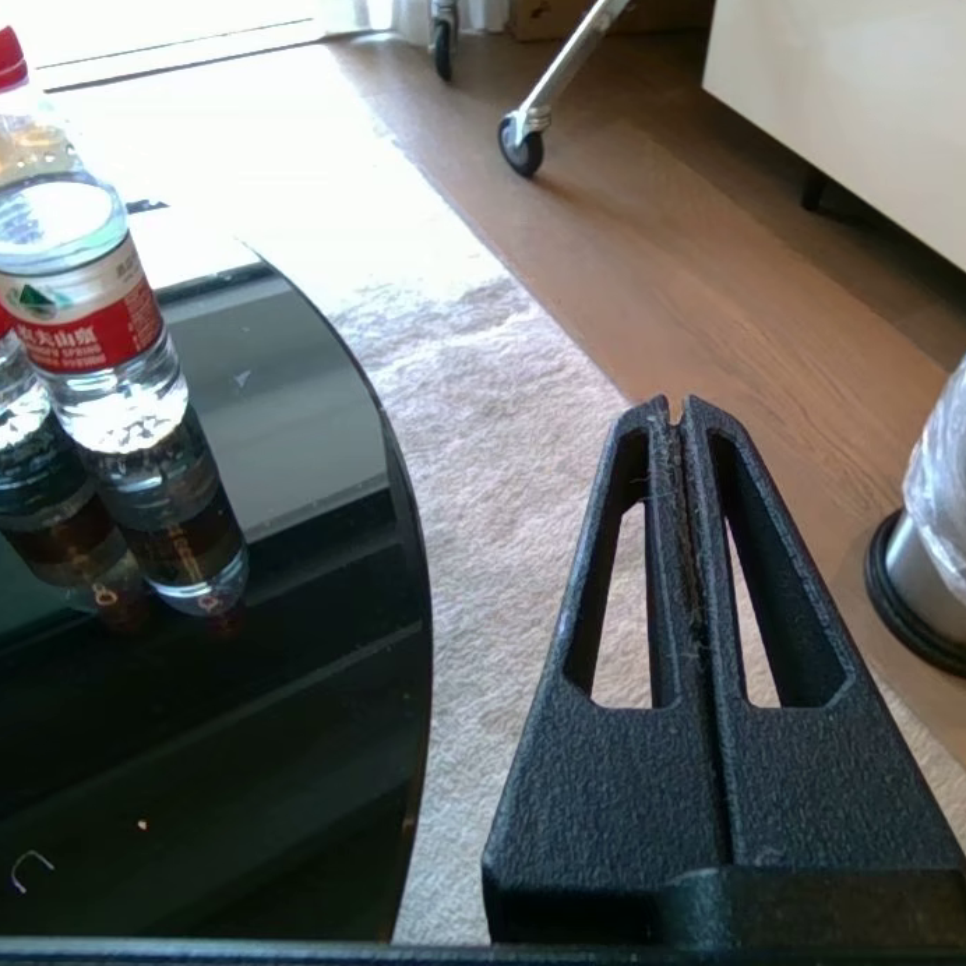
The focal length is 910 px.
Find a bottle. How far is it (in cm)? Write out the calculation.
Position in the image: (41, 210)
Endpoints: (24, 343), (146, 282)
Size in pixels = √((146 - 24)² + (343 - 282)²) = 136 px
Physical size ≈ 5.6 cm
Depth = focal length × physical size / size in pixels = 910 × 5.6 / 136 = 37.5 cm
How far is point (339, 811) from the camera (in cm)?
35.2
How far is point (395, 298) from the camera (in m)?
1.263
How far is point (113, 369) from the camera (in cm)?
40.6
